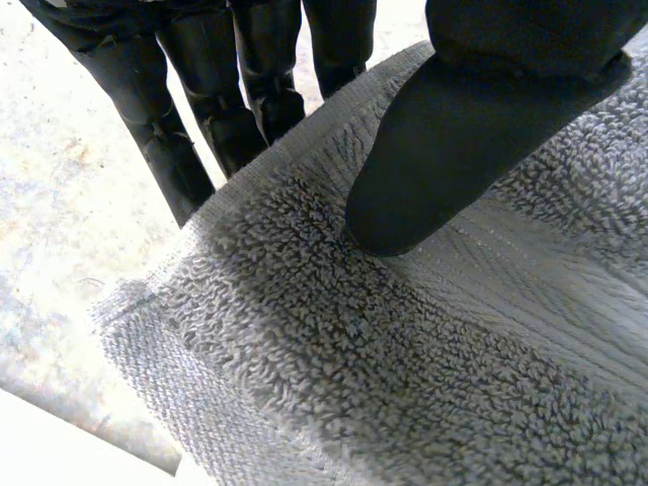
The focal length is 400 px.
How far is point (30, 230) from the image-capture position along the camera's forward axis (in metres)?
0.536

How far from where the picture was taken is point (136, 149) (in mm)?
569

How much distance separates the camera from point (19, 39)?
50.6cm

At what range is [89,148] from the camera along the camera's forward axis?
0.548 m

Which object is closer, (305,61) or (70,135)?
(70,135)

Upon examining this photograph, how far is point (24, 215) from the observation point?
0.531 m

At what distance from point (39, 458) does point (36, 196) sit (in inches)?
13.99

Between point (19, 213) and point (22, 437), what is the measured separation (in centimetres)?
30.5

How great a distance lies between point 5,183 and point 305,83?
0.447 m

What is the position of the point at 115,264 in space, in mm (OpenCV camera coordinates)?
(-306, 27, 579)

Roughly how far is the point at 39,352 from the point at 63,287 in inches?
3.92

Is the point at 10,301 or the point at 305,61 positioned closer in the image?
the point at 10,301

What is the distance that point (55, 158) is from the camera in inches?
21.08

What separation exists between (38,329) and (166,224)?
0.227m

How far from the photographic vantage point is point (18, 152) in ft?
1.705

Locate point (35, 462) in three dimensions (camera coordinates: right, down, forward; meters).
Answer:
(-0.389, 0.291, 0.531)

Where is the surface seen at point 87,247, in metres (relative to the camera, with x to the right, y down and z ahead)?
(-0.338, 0.002, 0.563)

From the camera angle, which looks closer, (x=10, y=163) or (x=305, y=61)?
(x=10, y=163)

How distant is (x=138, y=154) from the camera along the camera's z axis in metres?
0.571

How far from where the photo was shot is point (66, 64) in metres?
0.526

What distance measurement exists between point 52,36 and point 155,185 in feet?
0.742
